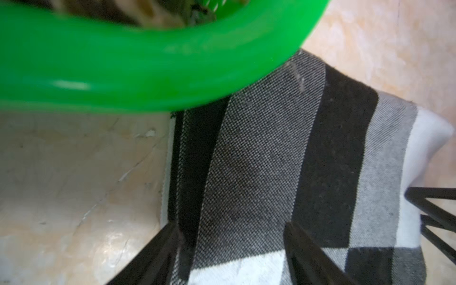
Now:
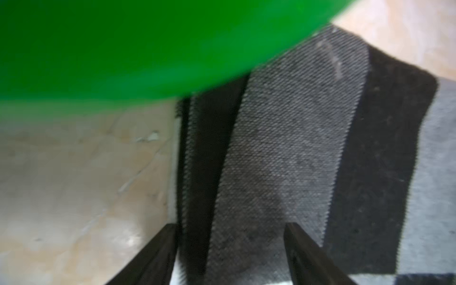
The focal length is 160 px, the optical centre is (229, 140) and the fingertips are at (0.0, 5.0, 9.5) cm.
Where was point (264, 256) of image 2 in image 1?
[244, 233]
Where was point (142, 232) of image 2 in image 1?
[139, 217]
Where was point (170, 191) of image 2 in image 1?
[165, 180]
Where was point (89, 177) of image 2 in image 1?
[91, 168]
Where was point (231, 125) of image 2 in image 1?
[218, 125]
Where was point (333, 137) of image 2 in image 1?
[298, 137]
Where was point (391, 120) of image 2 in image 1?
[344, 125]
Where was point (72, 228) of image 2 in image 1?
[74, 212]
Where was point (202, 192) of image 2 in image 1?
[193, 178]
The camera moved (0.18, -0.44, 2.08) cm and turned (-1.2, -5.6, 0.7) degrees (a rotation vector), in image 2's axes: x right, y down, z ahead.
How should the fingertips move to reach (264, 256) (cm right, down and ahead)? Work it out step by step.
Match in image 1: (244, 233)
Lens distortion: small
With the camera's turn undone = (244, 233) rotated by (1.2, 5.6, -0.7) degrees = (261, 230)
Parallax in y = 230 - 256 = -26 px
Pixels from centre = 230 - 140 = 90 px
Depth = (focal length · move down - pixels from centre · move ahead) / parallax = (160 · (-0.44) - 90 · 2.08) / (-26) = (-70.4 - 187.2) / (-26) = -257.6 / (-26) = 9.9 cm
Right of the camera ≈ 2.2 cm
Down from the camera ≈ 6.7 cm
From the fingertips = (right, down, depth) - fingertips = (2.2, 6.7, 9.9) - (0.0, 5.0, 9.5) = (2.2, 1.7, 0.4) cm
If I closed now, would that point be between the fingertips? maybe
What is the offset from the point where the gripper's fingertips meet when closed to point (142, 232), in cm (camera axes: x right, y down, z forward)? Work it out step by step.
Match in image 1: (139, 217)
Lens distortion: small
With the camera's turn undone = (139, 217) rotated by (1.2, 5.6, -0.7) degrees = (160, 210)
Parallax in y = 210 - 232 = -22 px
Pixels from centre = 210 - 140 = 70 px
Depth = (focal length · move down - pixels from centre · move ahead) / parallax = (160 · (-0.44) - 70 · 2.08) / (-22) = (-70.4 - 145.6) / (-22) = -216 / (-22) = 9.8 cm
Right of the camera ≈ -5.3 cm
Down from the camera ≈ 5.3 cm
From the fingertips = (right, down, depth) - fingertips = (-5.3, 5.3, 9.8) - (0.0, 5.0, 9.5) = (-5.3, 0.3, 0.3) cm
If I closed now, would that point be between the fingertips? no
